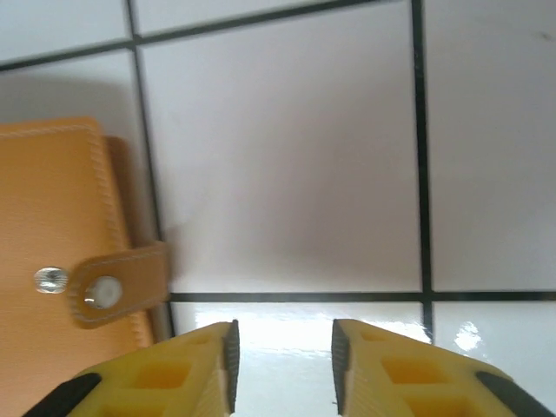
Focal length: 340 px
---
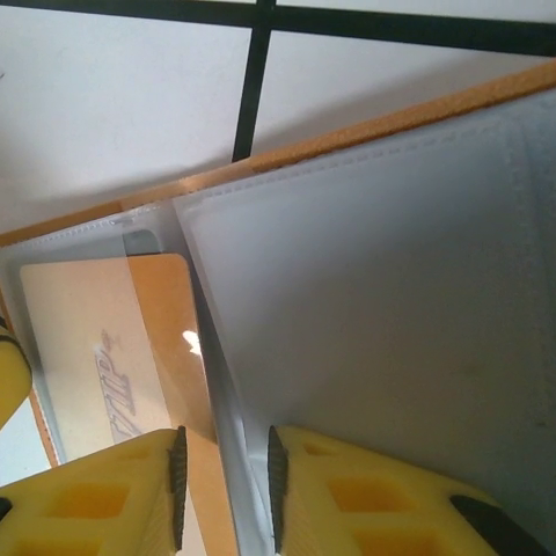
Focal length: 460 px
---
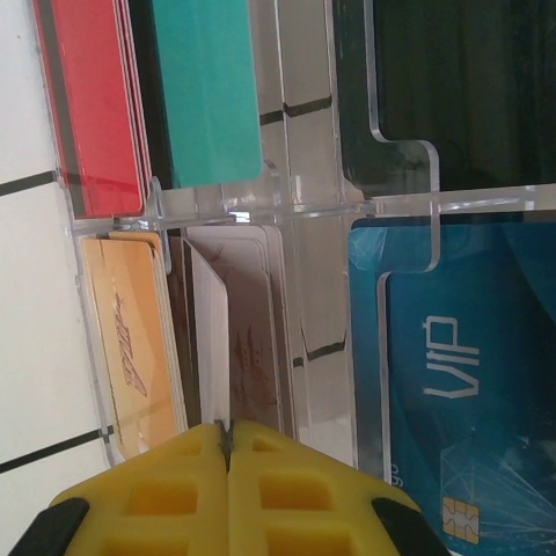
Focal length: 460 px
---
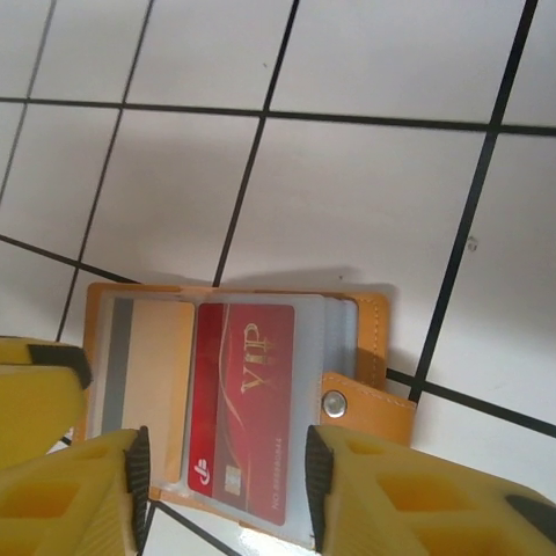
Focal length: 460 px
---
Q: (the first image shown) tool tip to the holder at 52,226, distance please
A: The gap between the jaw tips and the holder at 52,226 is about 4.4 in.
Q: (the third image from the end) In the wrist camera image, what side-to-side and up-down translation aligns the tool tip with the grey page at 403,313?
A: The gripper is lined up with the grey page at 403,313 once it moves 1.1 in to the right and 1.4 in up.
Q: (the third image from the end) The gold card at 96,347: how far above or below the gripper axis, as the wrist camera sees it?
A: In the wrist view, the vertical jog that puts the tool tip in line with the gold card at 96,347 is 0.3 in up.
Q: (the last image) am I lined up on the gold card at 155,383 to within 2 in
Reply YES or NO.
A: NO
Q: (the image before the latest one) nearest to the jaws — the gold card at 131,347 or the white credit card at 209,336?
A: Of the gold card at 131,347 and the white credit card at 209,336, the one the claw is nearest to is the white credit card.
